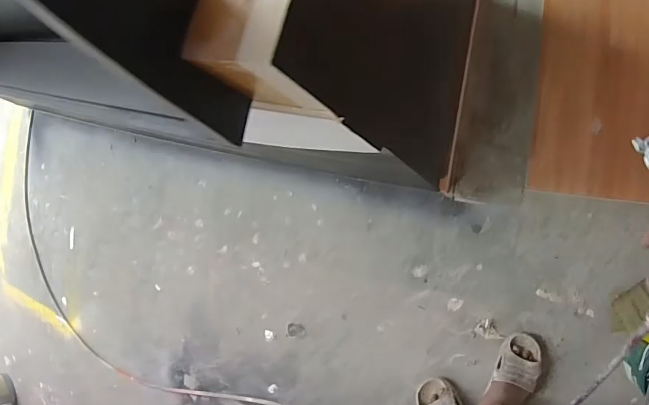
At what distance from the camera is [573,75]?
3.258ft

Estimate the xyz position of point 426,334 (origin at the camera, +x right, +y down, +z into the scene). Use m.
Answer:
(0.247, 0.348, 1.117)

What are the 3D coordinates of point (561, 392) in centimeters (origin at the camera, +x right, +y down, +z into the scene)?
(56.1, 51.5, 96.7)

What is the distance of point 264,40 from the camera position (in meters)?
0.263

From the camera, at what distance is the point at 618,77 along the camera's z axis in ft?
3.081

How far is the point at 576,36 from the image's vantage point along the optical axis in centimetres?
98.9

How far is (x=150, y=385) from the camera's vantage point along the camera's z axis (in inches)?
55.55

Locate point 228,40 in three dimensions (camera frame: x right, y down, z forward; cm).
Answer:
(-6.6, -10.0, 27.4)

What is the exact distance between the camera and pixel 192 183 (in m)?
1.390

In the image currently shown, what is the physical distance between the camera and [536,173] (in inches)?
41.01

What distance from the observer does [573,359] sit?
982 millimetres

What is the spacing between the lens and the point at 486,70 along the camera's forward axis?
1.105 meters
